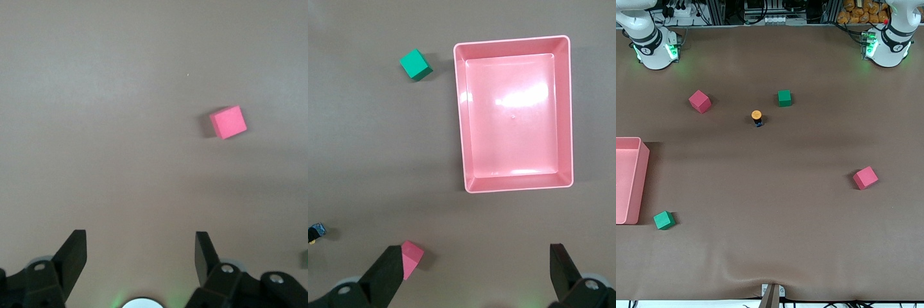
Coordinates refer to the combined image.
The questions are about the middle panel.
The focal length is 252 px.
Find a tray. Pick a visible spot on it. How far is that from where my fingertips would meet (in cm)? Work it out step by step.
Where the fingertips would meet: at (476, 248), depth ≈ 16.4 cm
Tray: at (513, 184), depth ≈ 59.7 cm
Forward = object depth - fingertip depth = 59.7 - 16.4 = 43.3 cm
Right of the fingertips ≈ 5.8 cm
Down from the fingertips ≈ 0.6 cm
Straight-line distance = √(forward² + right² + down²) = √(43.3² + 5.8² + 0.6²) = 43.7 cm
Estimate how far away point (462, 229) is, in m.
0.676
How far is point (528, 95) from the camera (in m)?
0.617
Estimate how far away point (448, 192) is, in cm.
66.1
